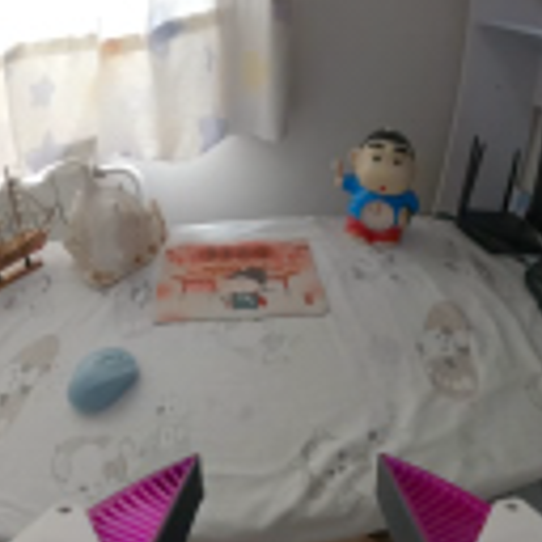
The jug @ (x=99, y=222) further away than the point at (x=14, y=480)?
Yes
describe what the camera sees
A cloth-covered table by a curtained window holds a cartoon boy figure, a flat orange-red printed mat or booklet, a blue rounded object, a pale jug-like ornament, a model ship and a black device with antennas, with two magenta gripper fingers in front.
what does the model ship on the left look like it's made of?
Wood, by the look of it
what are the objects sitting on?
A table with a white patterned cloth
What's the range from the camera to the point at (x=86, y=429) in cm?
Maybe 36.7 centimeters.
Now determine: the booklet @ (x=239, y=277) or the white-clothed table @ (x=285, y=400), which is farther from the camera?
The booklet.
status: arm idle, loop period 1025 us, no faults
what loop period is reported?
1025 us
